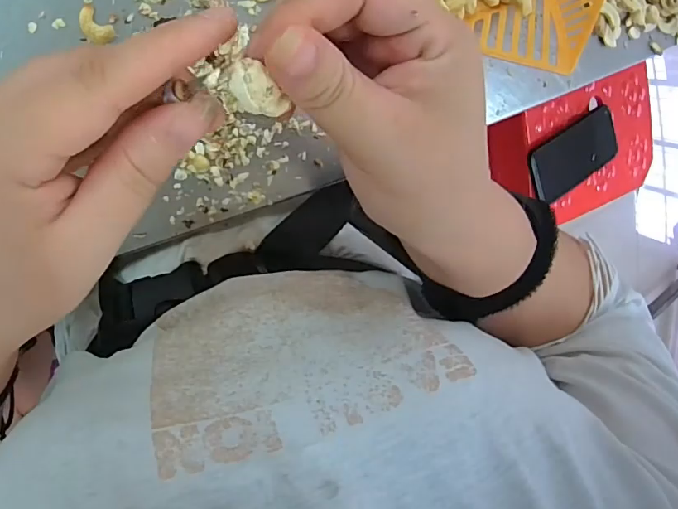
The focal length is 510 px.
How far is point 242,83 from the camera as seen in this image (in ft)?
0.423

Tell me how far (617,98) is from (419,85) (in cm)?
67.8

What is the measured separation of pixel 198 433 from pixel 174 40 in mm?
123

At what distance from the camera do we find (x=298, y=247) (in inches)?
12.29

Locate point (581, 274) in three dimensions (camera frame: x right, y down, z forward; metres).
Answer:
(0.137, 0.016, 0.263)

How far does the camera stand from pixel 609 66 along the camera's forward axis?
0.360 meters

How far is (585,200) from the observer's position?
0.698m

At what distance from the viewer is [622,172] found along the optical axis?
71.0 centimetres

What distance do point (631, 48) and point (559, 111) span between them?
264mm

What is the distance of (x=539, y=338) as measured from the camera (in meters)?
0.266

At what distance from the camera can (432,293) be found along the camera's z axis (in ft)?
0.836

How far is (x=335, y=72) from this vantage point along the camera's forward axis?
131 mm

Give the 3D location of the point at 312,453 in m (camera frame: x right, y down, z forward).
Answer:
(-0.005, 0.065, 0.159)

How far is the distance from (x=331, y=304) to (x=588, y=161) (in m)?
0.564

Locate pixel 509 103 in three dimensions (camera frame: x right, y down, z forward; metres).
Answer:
(0.126, -0.101, 0.342)

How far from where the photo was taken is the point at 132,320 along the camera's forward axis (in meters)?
0.269
